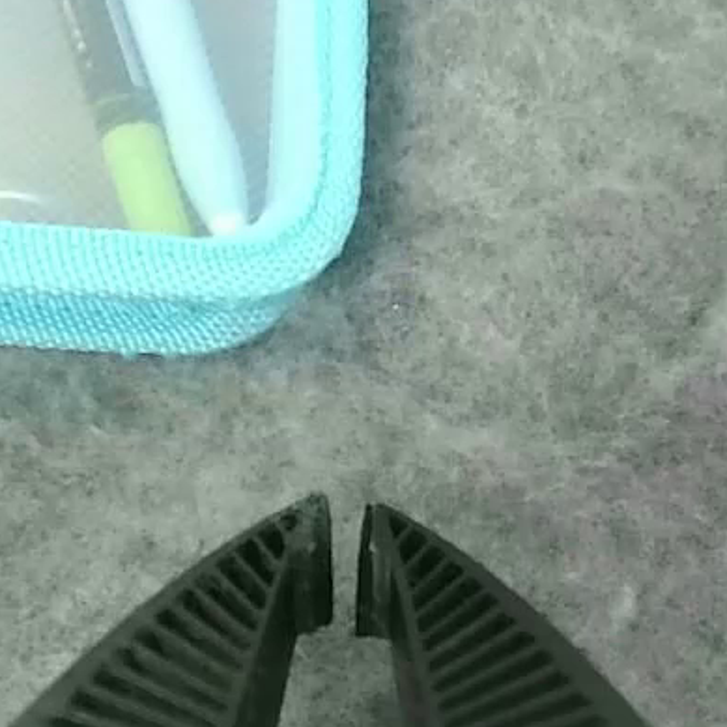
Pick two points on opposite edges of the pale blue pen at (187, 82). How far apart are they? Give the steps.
True size ≈ 1.1 cm
Endpoints: (153, 93), (212, 75)
Size in the image = √((212 − 153)² + (93 − 75)²) = 62 px
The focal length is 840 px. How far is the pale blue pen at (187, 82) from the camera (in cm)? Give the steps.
Depth = focal length × true size ÷ size in the image = 840 × 1.1 ÷ 62 = 14.9 cm
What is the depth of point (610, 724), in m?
0.09
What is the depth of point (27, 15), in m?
0.15
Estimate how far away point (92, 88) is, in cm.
15.3
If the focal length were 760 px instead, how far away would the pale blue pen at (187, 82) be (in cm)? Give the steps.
Depth = focal length × true size ÷ size in the image = 760 × 1.1 ÷ 62 = 13.5 cm
